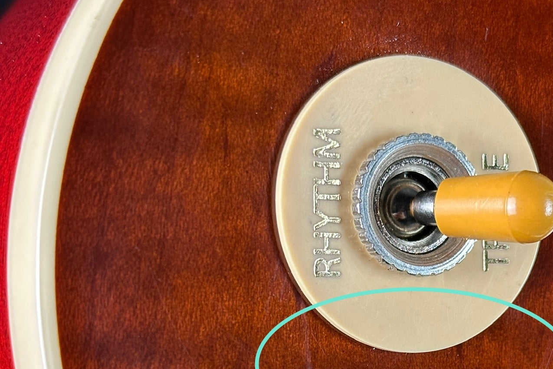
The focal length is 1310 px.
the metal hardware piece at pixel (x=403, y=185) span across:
1.6 cm
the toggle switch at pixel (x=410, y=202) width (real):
3.5 cm
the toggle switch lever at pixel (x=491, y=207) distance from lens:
14.3 cm
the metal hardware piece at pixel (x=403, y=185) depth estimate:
15.8 cm
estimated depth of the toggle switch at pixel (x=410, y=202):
15.7 cm
